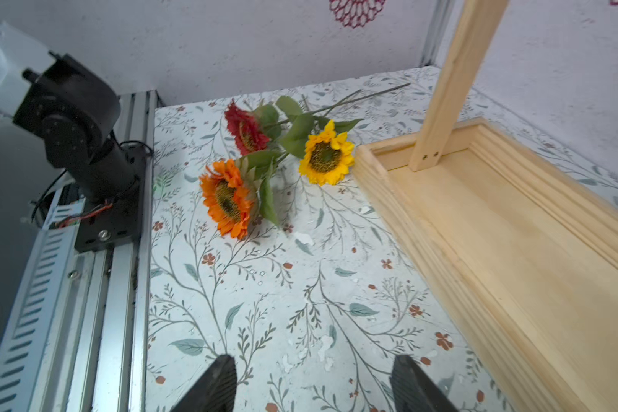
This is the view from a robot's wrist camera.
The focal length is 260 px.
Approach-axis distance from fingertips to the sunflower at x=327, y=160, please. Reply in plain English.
For the fingertips to be even with the sunflower at x=327, y=160, the arm must advance 330 millimetres.
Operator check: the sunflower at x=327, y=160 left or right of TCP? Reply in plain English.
In this image, the sunflower at x=327, y=160 sits on the gripper's right.
